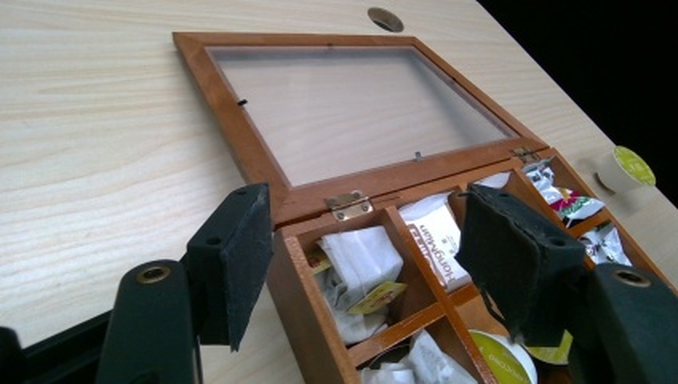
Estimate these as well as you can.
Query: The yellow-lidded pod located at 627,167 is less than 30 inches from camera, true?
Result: yep
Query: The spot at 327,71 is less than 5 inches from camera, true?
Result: nope
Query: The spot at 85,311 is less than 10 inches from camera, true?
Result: yep
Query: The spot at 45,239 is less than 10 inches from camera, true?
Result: yep
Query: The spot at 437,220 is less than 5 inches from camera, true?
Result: nope
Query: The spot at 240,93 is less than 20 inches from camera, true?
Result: yep
